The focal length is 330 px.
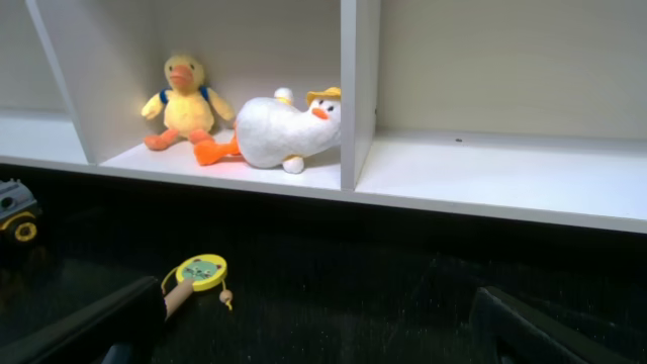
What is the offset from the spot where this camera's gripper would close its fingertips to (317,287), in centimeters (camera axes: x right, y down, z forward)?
(-0.4, 7.2, 23.1)

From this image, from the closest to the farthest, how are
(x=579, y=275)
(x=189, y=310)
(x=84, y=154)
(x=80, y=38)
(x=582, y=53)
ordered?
(x=189, y=310) → (x=579, y=275) → (x=80, y=38) → (x=582, y=53) → (x=84, y=154)

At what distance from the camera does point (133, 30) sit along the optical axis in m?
0.427

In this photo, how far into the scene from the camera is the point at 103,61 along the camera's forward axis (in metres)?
0.391

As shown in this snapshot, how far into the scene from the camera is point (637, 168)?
350mm

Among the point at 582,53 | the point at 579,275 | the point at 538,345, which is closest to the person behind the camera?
the point at 538,345

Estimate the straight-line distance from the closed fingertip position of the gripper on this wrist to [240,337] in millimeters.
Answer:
219

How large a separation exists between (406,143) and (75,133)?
489 millimetres

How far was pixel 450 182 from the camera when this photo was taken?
1.089ft

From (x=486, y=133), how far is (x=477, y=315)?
41.8cm

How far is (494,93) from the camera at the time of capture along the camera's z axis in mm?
434

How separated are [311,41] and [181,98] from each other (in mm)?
188

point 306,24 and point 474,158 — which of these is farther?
point 306,24

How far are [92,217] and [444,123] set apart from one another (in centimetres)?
51.1

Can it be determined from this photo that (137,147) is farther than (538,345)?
Yes

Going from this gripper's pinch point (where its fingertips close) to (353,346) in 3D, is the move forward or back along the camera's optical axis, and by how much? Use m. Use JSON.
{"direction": "forward", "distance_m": 0.172}

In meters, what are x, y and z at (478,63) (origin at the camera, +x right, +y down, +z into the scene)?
(0.201, -0.156, 0.422)

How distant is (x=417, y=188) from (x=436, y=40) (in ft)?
0.717

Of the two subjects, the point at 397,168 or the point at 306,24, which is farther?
the point at 306,24

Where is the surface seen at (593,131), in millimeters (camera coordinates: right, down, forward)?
(354, -69, 427)

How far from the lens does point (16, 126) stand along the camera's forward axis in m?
0.538

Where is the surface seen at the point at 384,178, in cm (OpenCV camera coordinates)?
(6.5, -0.7, 34.2)

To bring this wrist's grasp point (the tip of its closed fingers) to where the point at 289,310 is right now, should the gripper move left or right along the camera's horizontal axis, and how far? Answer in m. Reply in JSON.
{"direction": "left", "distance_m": 0.030}

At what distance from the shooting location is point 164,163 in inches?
15.46

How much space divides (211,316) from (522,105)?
449mm

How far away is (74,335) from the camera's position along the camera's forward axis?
0.216ft

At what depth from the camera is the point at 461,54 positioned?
1.382 ft
